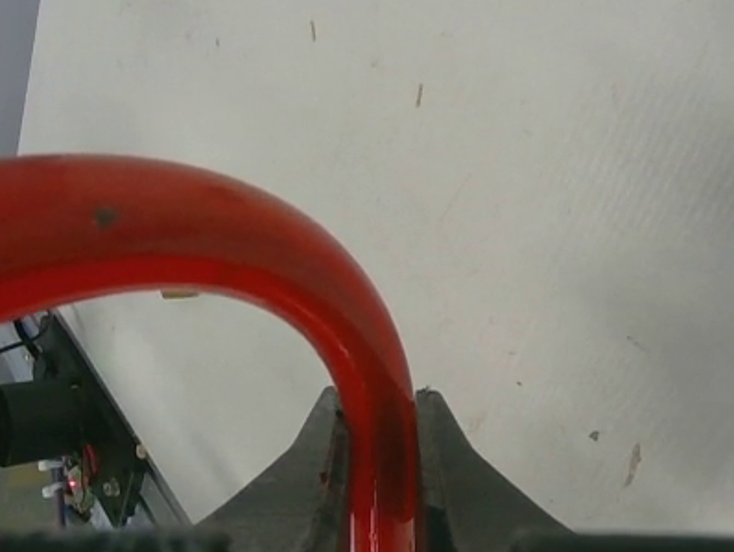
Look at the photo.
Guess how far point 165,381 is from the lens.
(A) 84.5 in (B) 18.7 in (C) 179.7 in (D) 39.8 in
(B)

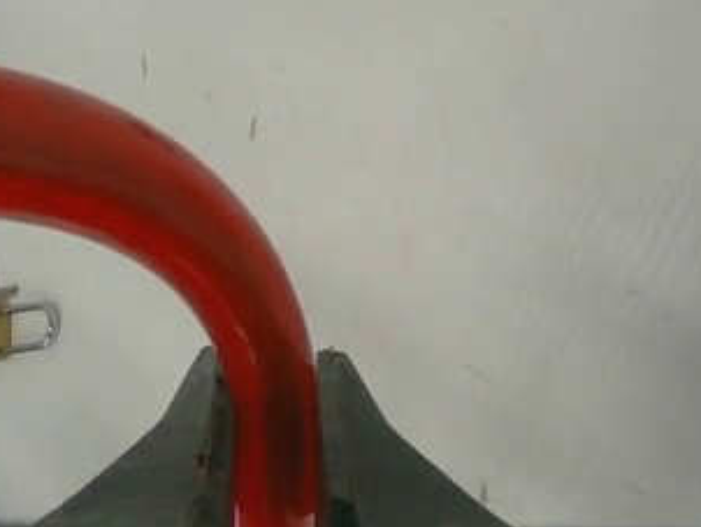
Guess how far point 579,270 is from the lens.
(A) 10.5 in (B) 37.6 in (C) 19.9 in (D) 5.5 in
(A)

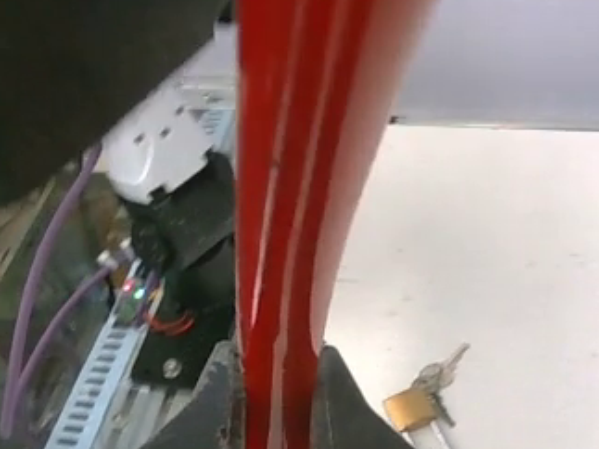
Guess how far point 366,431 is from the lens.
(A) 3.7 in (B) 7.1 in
(A)

